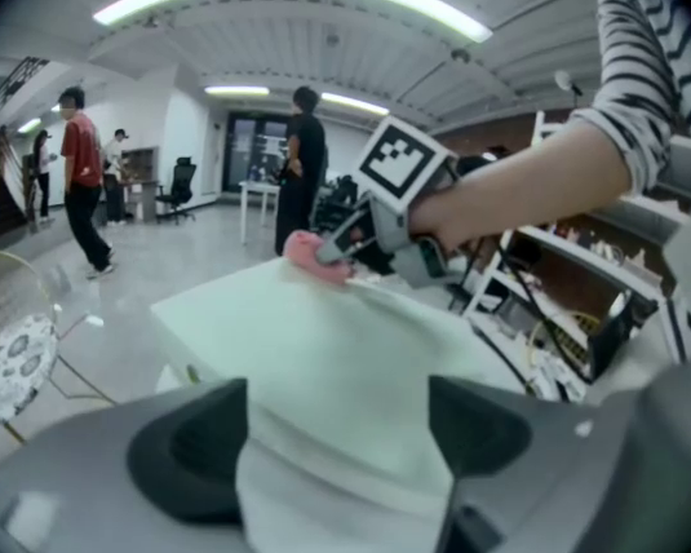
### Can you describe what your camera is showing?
In a bright room with several people standing in the background, an arm in a striped sleeve reaches over a pale green surface with a hand-held gripper at a soft-looking pink object.

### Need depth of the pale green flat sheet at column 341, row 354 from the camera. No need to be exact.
159 millimeters

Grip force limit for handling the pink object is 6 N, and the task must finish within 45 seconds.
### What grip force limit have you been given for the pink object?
6 N

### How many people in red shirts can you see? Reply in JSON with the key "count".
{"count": 1}

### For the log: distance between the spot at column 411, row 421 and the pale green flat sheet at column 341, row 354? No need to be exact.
77 millimeters

